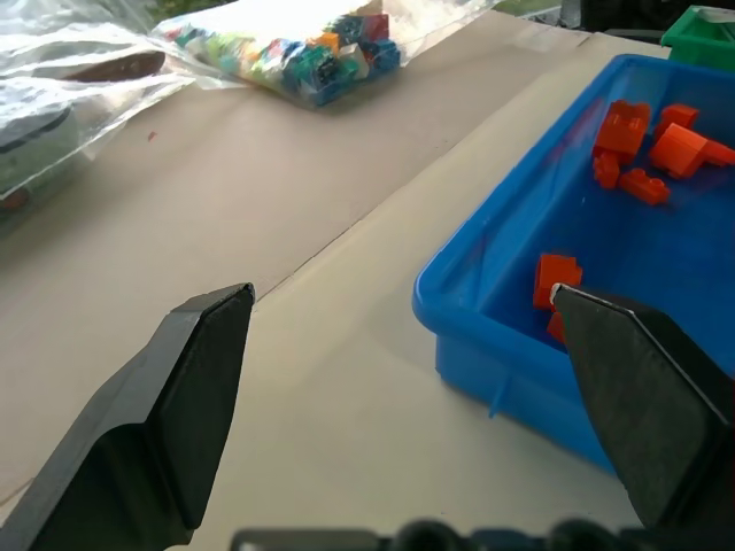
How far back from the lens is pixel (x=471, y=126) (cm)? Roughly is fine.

40 cm

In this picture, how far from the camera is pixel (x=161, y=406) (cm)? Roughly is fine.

6 cm

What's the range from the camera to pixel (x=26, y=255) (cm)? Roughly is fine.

27 cm

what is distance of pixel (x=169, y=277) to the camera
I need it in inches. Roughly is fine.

10 in

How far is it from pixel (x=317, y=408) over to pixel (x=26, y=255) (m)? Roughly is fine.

0.21 m

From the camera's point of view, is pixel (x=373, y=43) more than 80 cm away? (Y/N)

N

